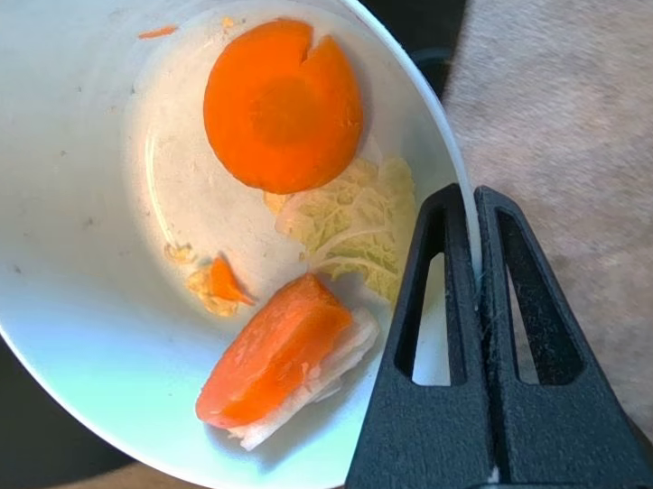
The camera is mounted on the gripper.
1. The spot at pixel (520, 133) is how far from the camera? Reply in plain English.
Roughly 734 mm.
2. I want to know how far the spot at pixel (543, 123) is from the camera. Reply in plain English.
723 mm from the camera.
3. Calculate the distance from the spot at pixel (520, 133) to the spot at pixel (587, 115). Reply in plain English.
Somewhere around 89 mm.
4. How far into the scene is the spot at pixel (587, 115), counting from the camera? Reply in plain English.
Looks like 704 mm.
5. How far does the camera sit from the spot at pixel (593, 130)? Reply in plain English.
Close to 707 mm.
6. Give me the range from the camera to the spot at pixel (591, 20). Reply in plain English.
Close to 673 mm.
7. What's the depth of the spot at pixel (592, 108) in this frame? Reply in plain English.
Looks like 700 mm.
